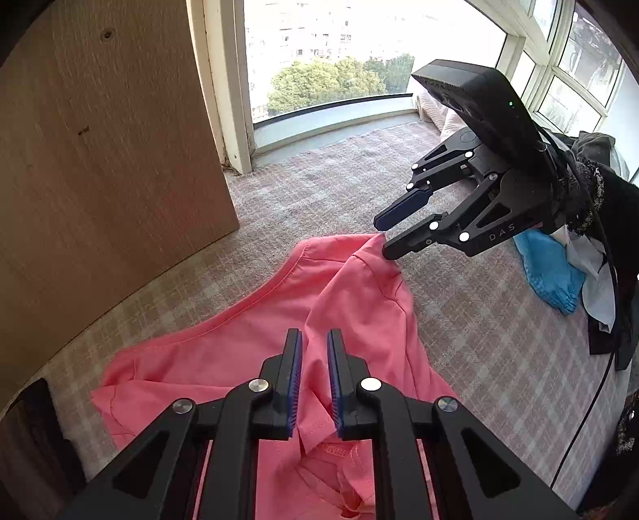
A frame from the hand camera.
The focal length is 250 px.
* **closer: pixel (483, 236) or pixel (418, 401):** Pixel (418, 401)
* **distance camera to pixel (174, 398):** 0.14 m
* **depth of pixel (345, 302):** 0.18 m
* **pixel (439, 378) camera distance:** 0.16 m
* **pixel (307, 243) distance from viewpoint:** 0.22 m
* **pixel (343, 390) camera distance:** 0.07 m
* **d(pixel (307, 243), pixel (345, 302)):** 0.06 m
